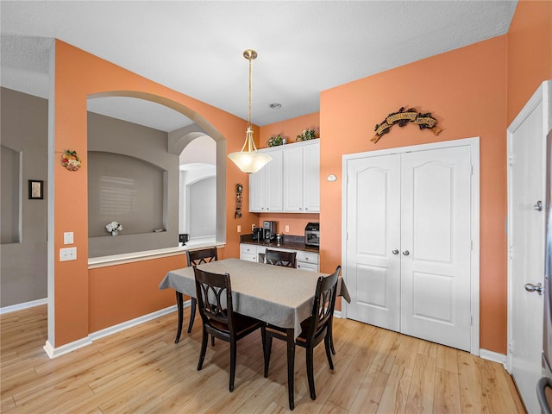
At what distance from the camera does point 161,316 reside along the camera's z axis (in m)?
3.20

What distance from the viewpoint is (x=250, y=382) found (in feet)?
6.57

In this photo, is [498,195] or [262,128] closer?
[498,195]

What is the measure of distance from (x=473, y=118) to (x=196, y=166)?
6.63 meters

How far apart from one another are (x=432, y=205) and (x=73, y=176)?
3613mm

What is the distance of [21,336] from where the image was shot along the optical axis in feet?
8.80

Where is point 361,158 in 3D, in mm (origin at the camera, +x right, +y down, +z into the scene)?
(1041, -591, 3002)

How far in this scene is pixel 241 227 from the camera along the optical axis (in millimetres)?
4344

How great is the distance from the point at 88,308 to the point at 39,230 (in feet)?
6.11

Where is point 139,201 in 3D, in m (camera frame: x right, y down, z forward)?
(-2.75, -0.11, 4.98)

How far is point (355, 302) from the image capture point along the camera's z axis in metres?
3.04

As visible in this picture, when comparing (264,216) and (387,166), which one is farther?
(264,216)

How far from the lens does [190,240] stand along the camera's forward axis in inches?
319

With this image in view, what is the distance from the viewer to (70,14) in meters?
2.03

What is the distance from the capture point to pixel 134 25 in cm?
213

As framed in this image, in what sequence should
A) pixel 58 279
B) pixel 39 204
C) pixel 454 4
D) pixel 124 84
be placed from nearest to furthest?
1. pixel 454 4
2. pixel 58 279
3. pixel 124 84
4. pixel 39 204

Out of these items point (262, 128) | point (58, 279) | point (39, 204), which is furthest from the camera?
point (262, 128)

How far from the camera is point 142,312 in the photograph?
10.0 feet

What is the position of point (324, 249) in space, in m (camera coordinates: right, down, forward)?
(0.65, 0.57, 3.32)

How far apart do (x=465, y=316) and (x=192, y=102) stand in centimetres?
408

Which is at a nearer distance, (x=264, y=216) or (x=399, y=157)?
(x=399, y=157)

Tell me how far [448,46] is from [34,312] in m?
5.83

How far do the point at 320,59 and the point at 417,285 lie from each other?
8.59ft
